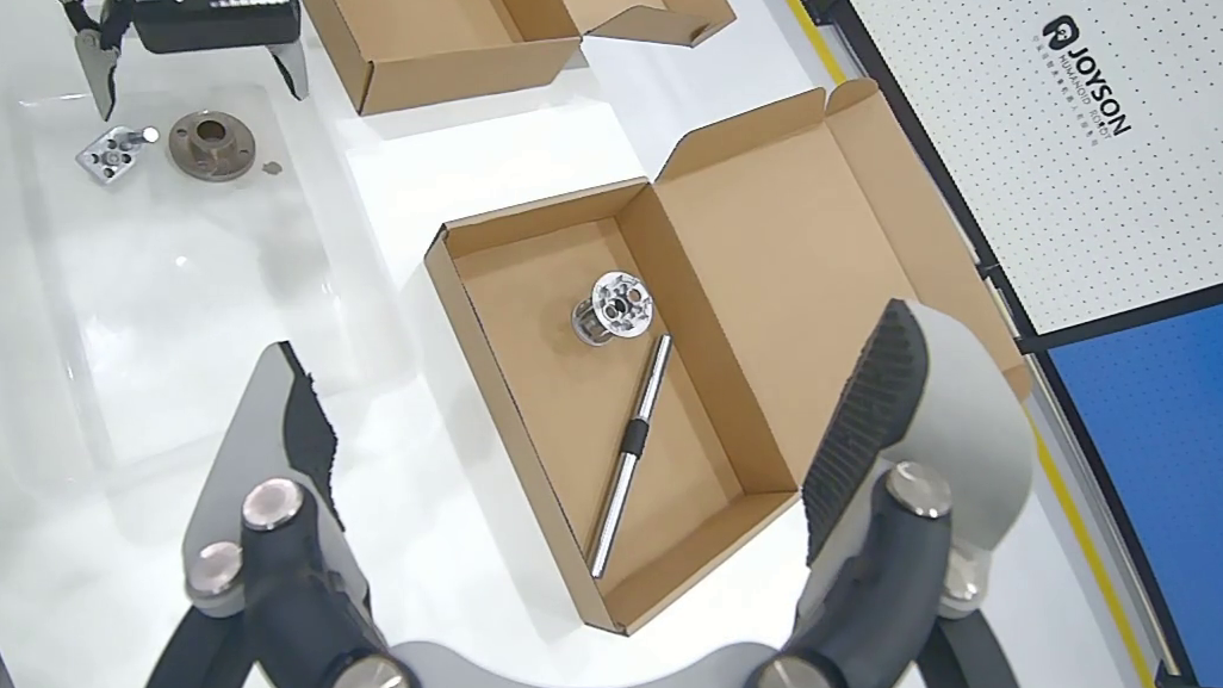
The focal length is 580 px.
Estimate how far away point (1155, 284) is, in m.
1.542
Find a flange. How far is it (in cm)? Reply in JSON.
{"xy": [212, 142], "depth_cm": 40.4}
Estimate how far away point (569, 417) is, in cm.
47.3
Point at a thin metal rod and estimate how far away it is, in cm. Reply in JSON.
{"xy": [632, 452], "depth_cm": 47.4}
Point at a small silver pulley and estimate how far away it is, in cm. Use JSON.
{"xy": [613, 309], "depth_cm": 47.0}
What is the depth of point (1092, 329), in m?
1.671
